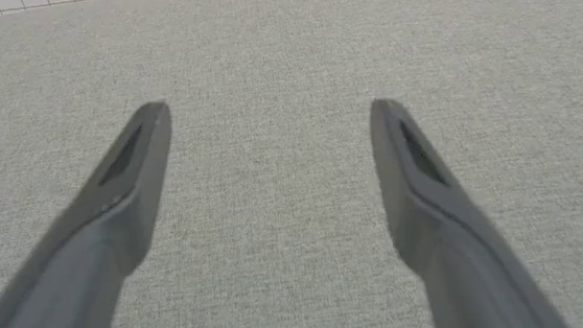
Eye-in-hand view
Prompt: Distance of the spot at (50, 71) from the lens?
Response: Its depth is about 33.5cm.

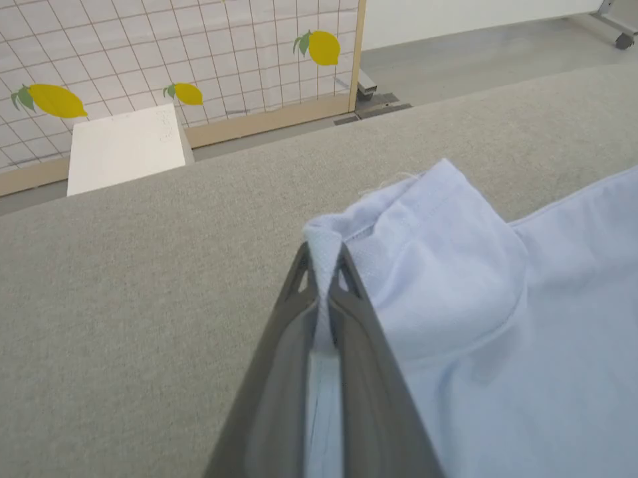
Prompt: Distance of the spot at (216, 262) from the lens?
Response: Its depth is about 24.9cm.

